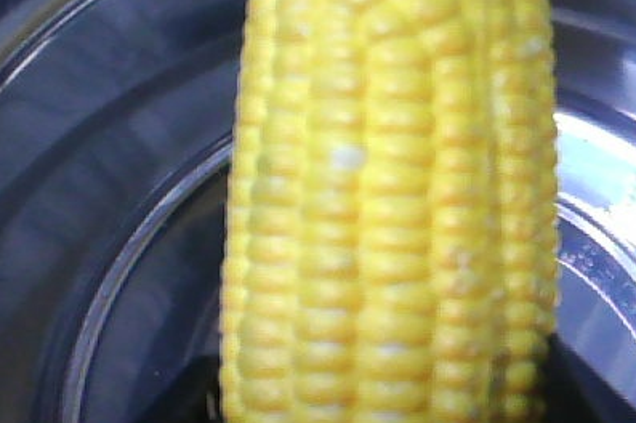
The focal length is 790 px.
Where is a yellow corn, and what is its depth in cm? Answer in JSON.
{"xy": [391, 269], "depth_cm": 8.9}
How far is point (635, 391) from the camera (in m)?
0.20
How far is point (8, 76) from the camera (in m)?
0.17
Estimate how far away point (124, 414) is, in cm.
19.3
